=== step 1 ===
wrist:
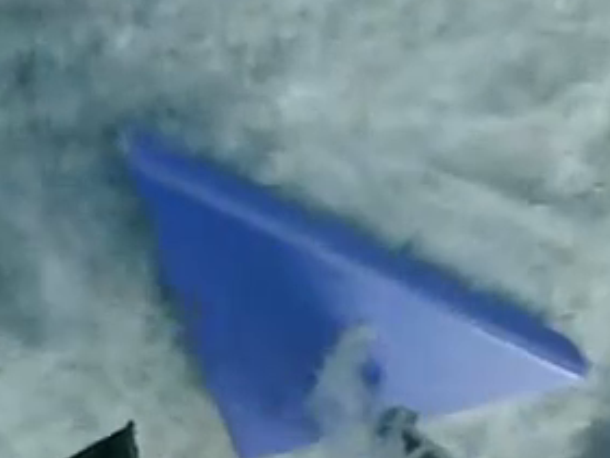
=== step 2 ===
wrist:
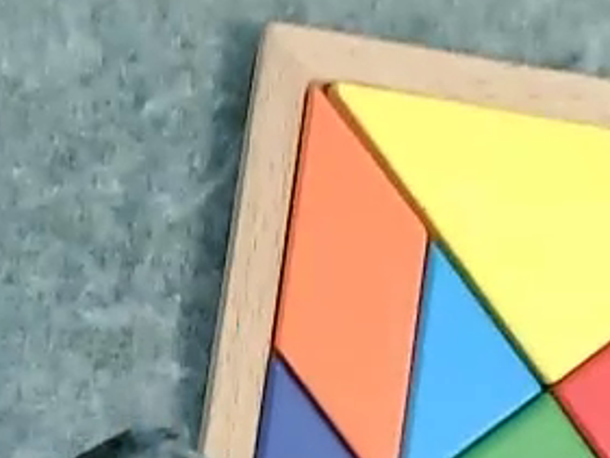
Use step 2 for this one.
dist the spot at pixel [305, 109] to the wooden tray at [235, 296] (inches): 1.5
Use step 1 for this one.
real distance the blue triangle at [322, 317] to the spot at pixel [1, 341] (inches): 1.7
